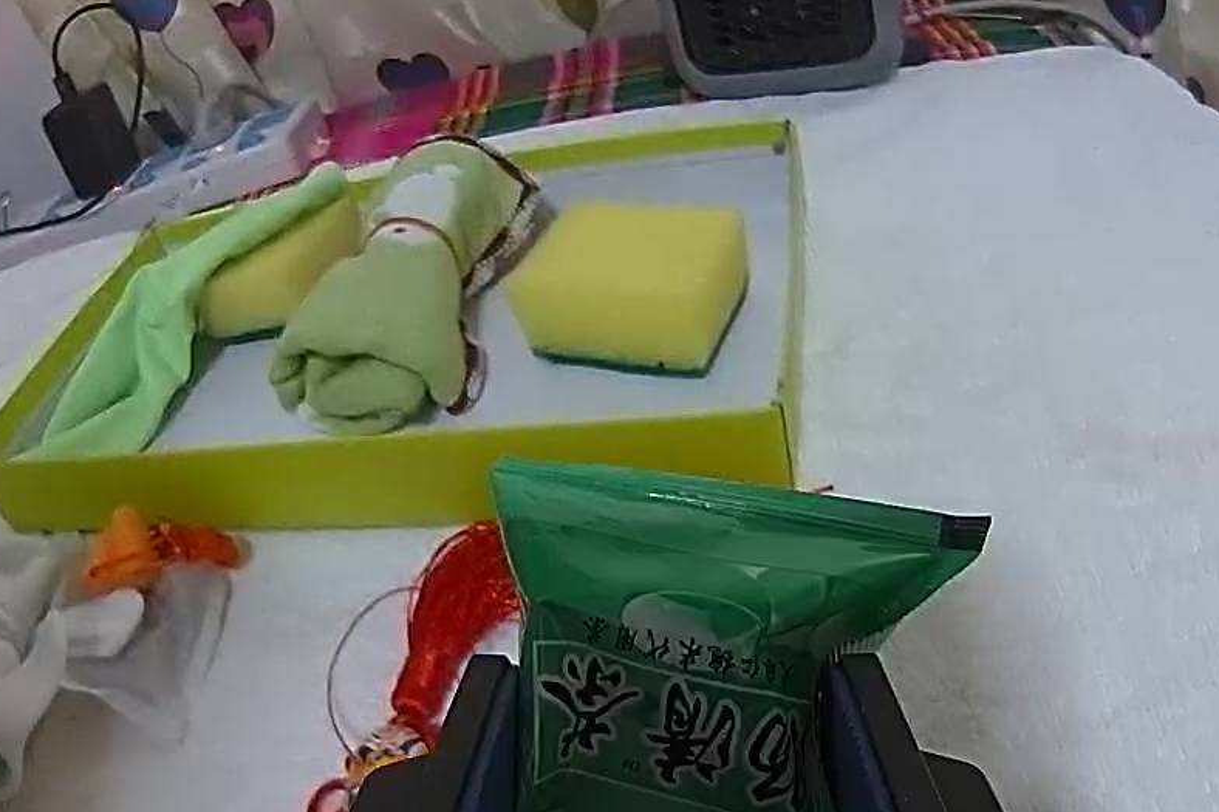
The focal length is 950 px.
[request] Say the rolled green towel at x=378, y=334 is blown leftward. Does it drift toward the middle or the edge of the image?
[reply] the edge
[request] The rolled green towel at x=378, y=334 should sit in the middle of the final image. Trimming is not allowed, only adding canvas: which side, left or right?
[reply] left
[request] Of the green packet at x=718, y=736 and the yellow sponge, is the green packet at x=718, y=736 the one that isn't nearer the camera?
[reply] no
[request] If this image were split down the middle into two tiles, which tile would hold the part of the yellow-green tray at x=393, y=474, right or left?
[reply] left
